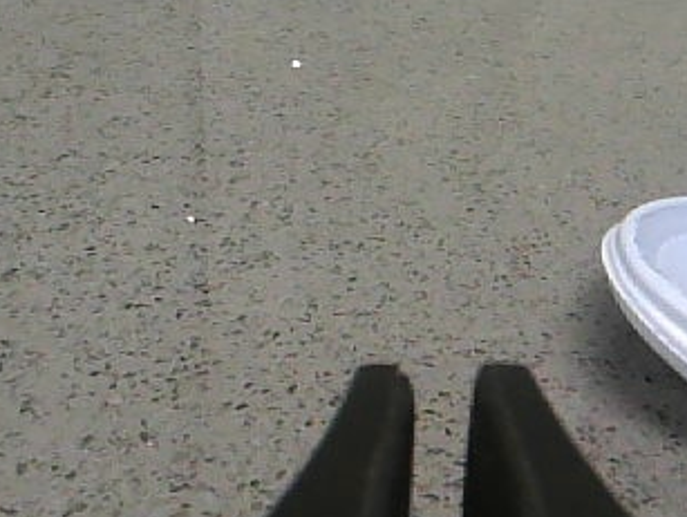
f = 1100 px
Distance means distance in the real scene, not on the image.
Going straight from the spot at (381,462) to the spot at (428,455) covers 158 mm.
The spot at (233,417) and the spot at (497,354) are 69 mm apart.
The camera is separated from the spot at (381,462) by 93 mm.
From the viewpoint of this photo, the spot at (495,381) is 109 mm away.
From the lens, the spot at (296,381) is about 269 mm away.
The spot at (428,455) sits 248 mm from the camera.
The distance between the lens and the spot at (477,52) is 475 mm.
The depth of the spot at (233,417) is 257 mm.
